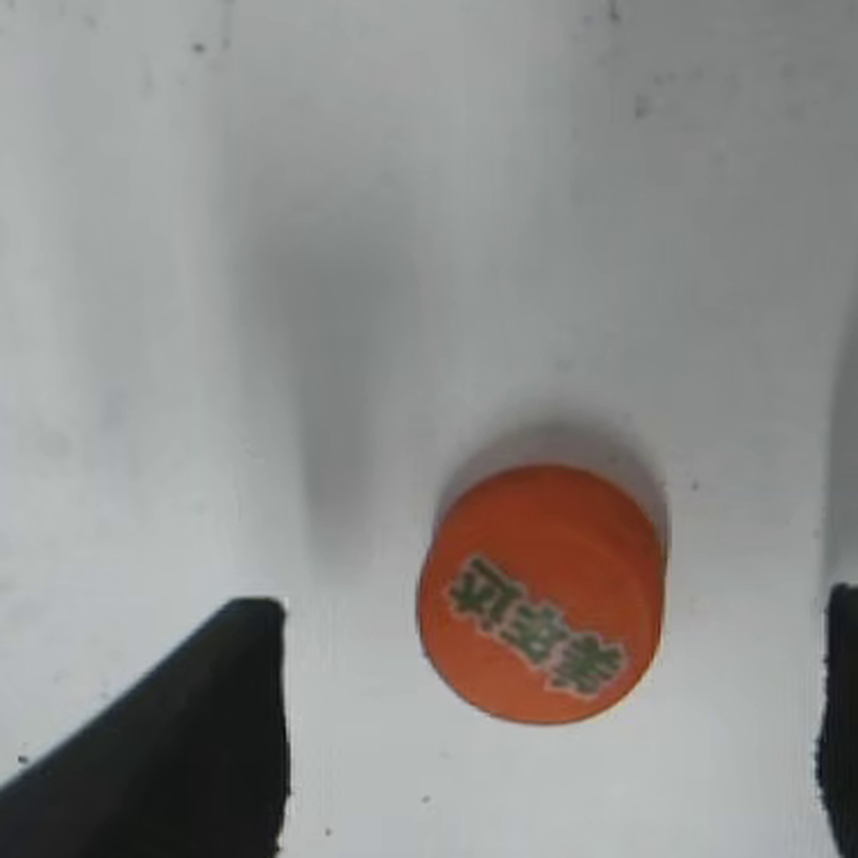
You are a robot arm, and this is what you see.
the cap at (543, 593) physical width: 28 mm
